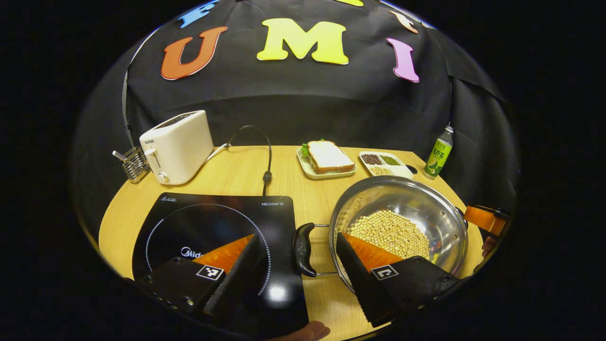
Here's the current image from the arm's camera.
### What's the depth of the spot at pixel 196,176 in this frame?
~12 inches

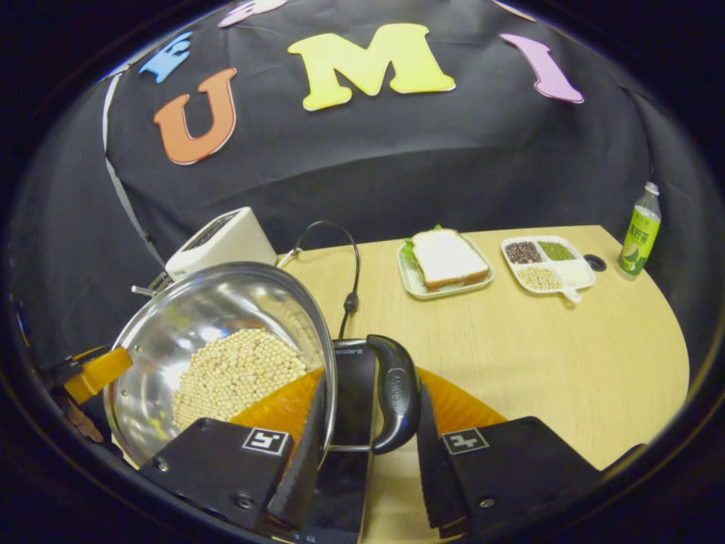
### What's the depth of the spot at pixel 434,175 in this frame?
~21 inches

